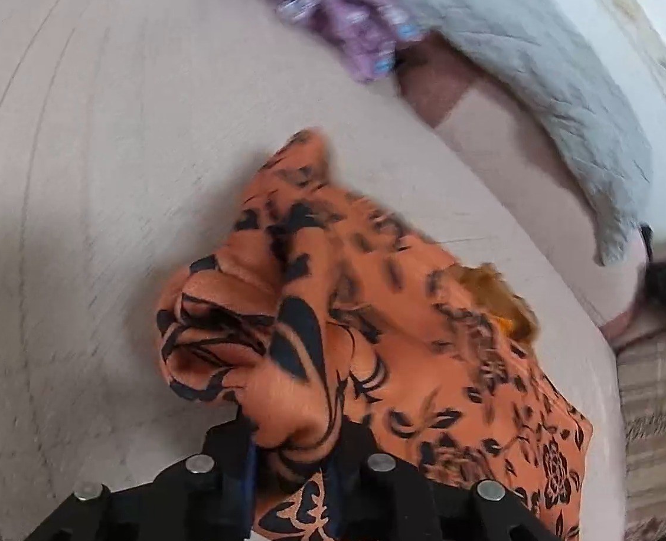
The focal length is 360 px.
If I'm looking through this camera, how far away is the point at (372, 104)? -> about 41.7 cm
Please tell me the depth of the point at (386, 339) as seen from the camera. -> about 19.2 cm
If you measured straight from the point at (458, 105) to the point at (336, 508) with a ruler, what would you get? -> about 58.5 cm
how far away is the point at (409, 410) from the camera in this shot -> about 17.9 cm
